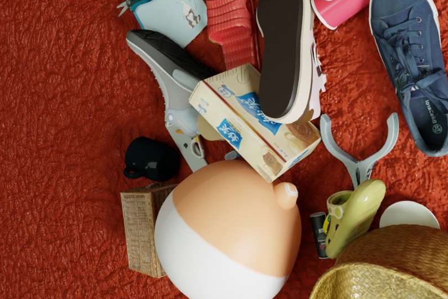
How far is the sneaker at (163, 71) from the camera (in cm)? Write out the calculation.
Opposite edges: (128, 31), (195, 136)
Real span parallel to the image plane ≈ 26.5 cm
Apparent span = √((195 - 128)² + (136 - 31)²) = 125 px
Focal length ≈ 510 px
Distance = focal length × real span / apparent span = 510 × 26.5 / 125 = 108.1 cm
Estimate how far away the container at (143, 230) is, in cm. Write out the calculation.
Opposite edges: (154, 182), (143, 274)
Real span parallel to the image plane ≈ 20.4 cm
Apparent span = √((154 - 143)² + (274 - 182)²) = 93 px
Distance = focal length × real span / apparent span = 510 × 20.4 / 93 = 111.9 cm
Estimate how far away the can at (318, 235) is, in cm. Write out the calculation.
Opposite edges: (319, 211), (320, 259)
Real span parallel to the image plane ≈ 8.8 cm
Apparent span = √((320 - 319)² + (259 - 211)²) = 48 px
Distance = focal length × real span / apparent span = 510 × 8.8 / 48 = 93.5 cm
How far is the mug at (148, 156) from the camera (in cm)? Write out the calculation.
Opposite edges: (124, 159), (180, 159)
Real span parallel to the image plane ≈ 12.3 cm
Apparent span = 180 - 124 = 56 px
Distance = focal length × real span / apparent span = 510 × 12.3 / 56 = 112.0 cm
